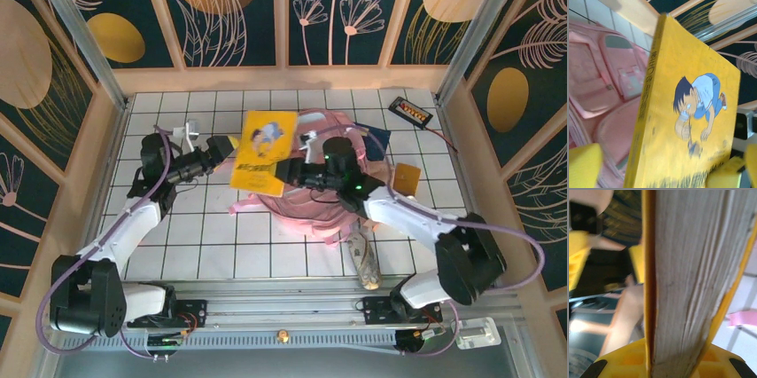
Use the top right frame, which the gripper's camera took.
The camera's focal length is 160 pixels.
Looking at this frame, should the TCP go left to align with the cover at [695, 109]? Write 1 for yes and 0 for no. 0
Quick one: depth of the cover at [695, 109]? That's 15.7 centimeters.
